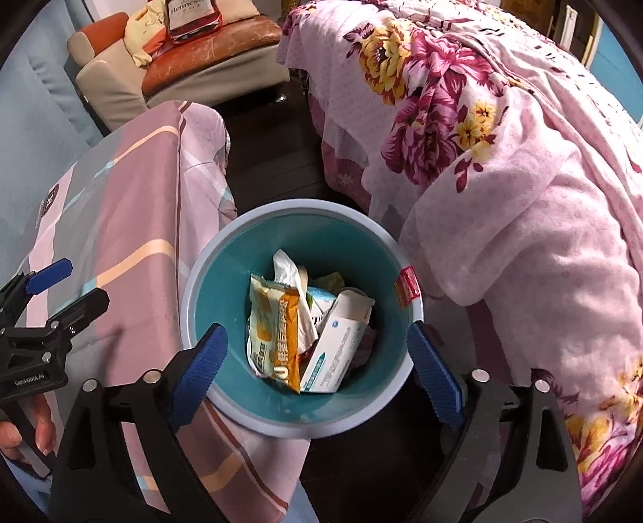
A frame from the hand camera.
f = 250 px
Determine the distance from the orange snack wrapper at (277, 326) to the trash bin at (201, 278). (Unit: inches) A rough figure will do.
4 inches

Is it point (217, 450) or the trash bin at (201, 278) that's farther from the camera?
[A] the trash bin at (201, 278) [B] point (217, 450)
A

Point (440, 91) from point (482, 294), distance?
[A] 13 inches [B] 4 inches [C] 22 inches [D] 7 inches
D

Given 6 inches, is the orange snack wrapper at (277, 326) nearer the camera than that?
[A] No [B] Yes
A

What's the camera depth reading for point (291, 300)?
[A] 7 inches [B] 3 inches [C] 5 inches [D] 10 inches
D

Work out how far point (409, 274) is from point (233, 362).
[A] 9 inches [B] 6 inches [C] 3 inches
A

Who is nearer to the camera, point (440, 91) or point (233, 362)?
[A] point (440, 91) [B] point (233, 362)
A

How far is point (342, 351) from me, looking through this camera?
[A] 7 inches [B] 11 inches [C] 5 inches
B

